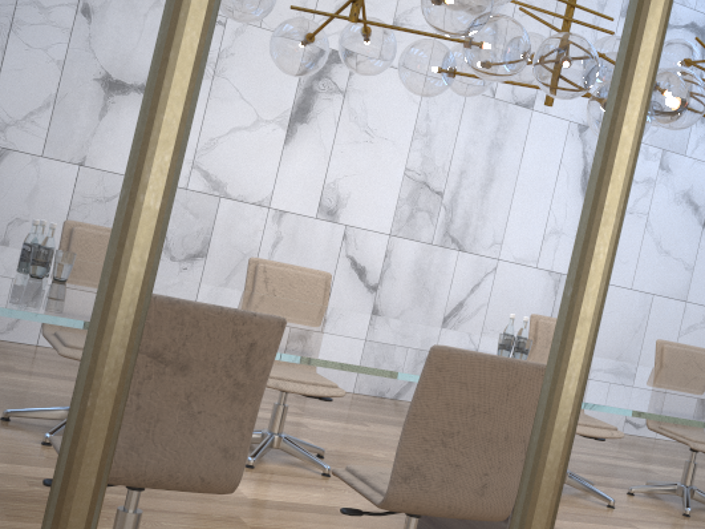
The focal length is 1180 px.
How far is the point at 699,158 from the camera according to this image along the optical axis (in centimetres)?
1018

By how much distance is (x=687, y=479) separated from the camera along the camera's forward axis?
744 centimetres

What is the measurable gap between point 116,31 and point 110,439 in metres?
7.92

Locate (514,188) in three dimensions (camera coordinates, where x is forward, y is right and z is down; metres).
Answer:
(9.49, 1.32, -0.62)

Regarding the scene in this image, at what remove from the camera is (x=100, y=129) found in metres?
8.17

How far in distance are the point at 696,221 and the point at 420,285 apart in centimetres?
276

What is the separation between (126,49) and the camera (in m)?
8.17

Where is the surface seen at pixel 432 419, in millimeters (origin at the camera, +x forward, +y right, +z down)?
(3878, 263, 506)

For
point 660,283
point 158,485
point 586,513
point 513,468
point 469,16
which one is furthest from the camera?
point 660,283

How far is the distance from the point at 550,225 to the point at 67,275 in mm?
5708

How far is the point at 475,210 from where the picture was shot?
9.38 m

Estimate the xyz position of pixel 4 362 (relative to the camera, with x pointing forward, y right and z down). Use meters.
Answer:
(7.37, -2.09, 0.58)

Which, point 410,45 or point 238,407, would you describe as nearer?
point 238,407

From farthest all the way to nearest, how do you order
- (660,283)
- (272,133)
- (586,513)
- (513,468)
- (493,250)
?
(660,283) > (493,250) > (272,133) > (586,513) > (513,468)

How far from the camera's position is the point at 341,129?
8848 mm

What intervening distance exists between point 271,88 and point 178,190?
100cm

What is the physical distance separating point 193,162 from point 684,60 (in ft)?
12.3

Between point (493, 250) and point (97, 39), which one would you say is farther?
point (493, 250)

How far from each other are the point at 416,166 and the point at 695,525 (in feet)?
11.7

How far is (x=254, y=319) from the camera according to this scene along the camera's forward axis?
3.54 m

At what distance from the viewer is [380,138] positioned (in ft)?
29.5

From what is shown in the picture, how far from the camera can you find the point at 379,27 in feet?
18.1
